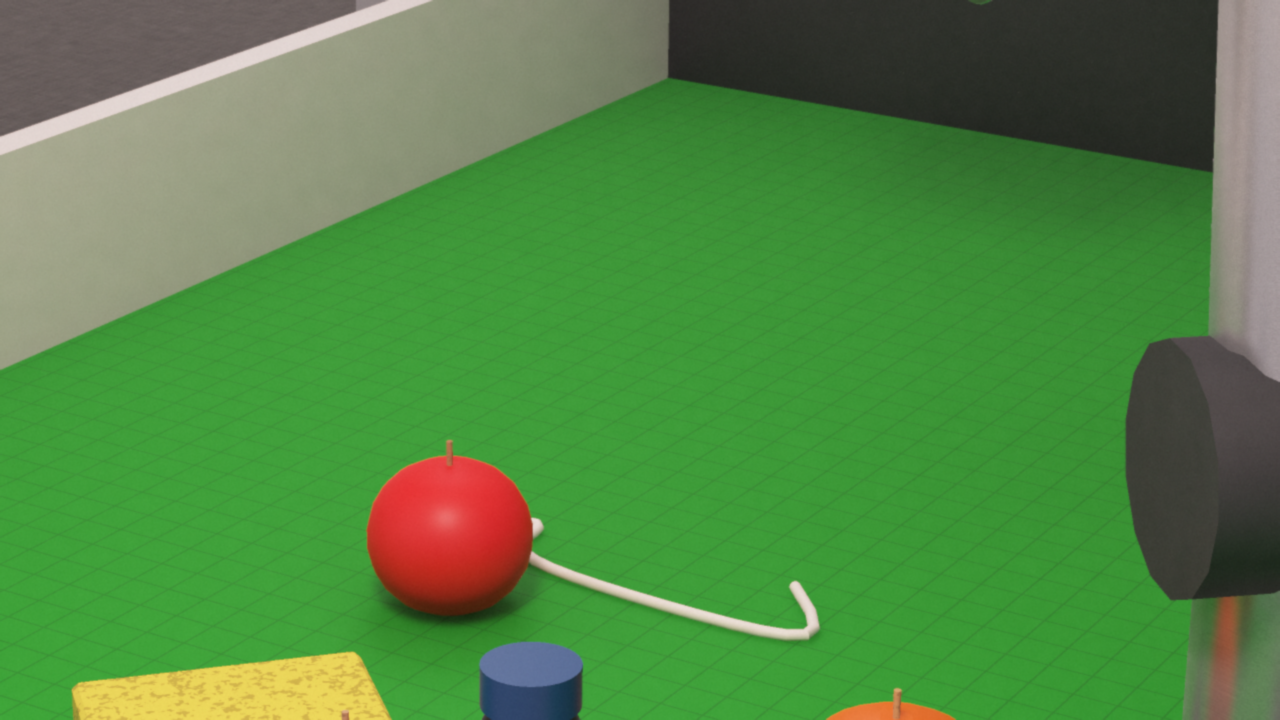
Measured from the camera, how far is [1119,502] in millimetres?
1444

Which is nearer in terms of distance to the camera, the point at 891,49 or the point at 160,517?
the point at 160,517

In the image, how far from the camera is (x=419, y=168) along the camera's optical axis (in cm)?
186.3

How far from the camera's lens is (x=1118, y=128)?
1939mm

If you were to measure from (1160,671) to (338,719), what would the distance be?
0.341 metres

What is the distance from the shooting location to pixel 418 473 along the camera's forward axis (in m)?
1.305

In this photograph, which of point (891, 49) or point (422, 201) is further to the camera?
point (891, 49)

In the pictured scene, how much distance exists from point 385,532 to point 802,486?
23.6 cm

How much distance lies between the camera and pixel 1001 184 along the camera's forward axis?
1.887 m

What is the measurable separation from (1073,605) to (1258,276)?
332 mm

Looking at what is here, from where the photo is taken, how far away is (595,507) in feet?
4.689

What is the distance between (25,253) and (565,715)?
713 millimetres

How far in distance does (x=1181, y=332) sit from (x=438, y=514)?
515 mm

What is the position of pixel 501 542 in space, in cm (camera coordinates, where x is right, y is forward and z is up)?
(-5.5, 129.5, -7.3)

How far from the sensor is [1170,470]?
3.489ft

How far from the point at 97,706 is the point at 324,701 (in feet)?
0.262

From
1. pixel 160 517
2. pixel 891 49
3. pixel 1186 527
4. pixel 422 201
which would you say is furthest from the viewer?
pixel 891 49

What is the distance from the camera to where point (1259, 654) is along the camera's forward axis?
106.6cm

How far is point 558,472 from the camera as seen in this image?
57.73 inches

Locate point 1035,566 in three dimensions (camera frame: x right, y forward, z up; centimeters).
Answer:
(16.7, 137.7, -8.7)

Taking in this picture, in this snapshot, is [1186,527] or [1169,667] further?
[1169,667]

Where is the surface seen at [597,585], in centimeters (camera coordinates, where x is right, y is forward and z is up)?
(-1.8, 134.3, -9.3)

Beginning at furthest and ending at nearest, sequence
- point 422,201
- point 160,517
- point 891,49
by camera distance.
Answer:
point 891,49 > point 422,201 > point 160,517
